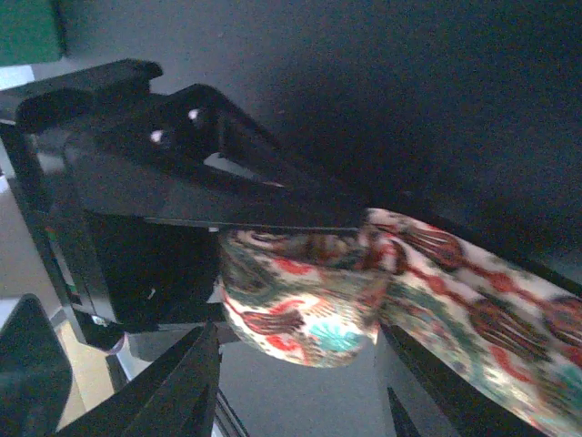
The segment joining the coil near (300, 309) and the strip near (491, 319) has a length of 5 centimetres.
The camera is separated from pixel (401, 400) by 8 centimetres.
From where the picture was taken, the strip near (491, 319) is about 9 centimetres away.
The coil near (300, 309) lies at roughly 10 centimetres from the camera.
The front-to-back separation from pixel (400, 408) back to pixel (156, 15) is 11 centimetres.
